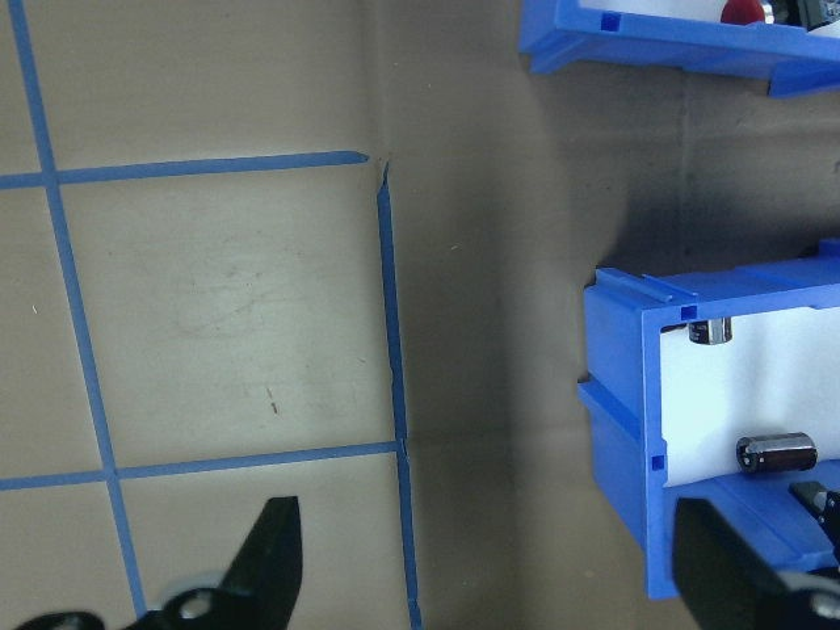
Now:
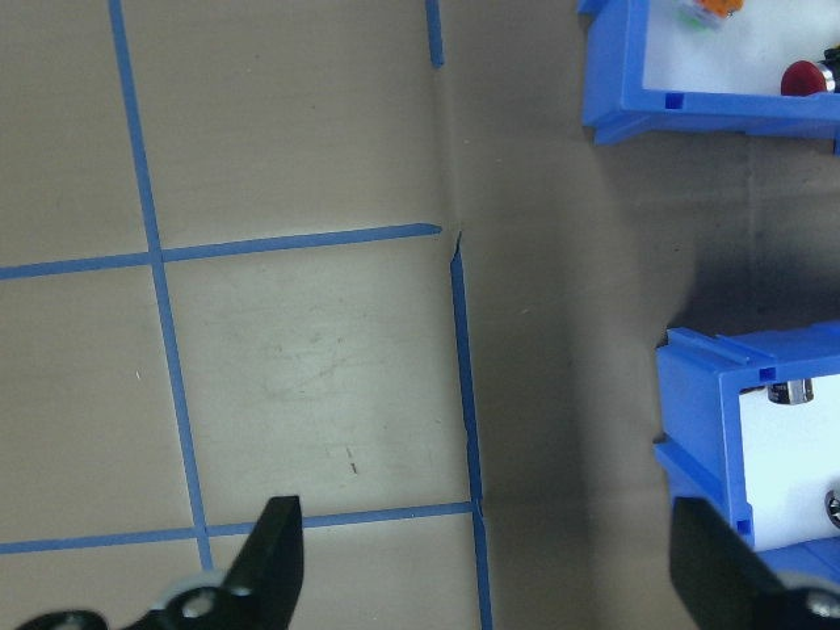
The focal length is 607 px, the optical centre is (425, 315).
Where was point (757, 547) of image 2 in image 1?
[671, 482]
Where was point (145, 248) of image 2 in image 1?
[37, 168]
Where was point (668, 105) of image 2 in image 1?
[604, 26]
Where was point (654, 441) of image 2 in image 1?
[578, 380]
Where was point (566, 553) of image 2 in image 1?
[489, 490]
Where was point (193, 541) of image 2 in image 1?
[102, 484]
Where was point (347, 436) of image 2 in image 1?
[267, 375]
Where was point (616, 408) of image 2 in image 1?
[542, 348]
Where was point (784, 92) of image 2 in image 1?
[723, 20]
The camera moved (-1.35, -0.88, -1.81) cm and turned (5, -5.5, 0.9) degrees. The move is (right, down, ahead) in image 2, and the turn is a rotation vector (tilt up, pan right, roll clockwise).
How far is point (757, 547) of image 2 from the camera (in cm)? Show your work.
Match in image 1: (671, 482)
Lens distortion: small
Corrected for the turn = (671, 482) rotated by (-5, 5.5, -0.9) degrees = (754, 545)
Disparity in x = 754 - 757 = -3 px, too small to triangulate
Depth by eye ≈ 51.2 cm
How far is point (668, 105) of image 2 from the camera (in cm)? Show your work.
Match in image 1: (604, 26)
Lens distortion: small
Corrected for the turn = (604, 26) rotated by (-5, 5.5, -0.9) degrees = (657, 77)
Disparity in y = 77 - 105 = -28 px
Pixels from centre = 77 - 315 = -238 px
Depth = (focal length × move down - pixels from centre × move ahead) / disparity = (607 × (-0.88) - (-238) × (-1.81)) / (-28) = (-534.16 - 430.78) / (-28) = -964.94 / (-28) = 34.5 cm
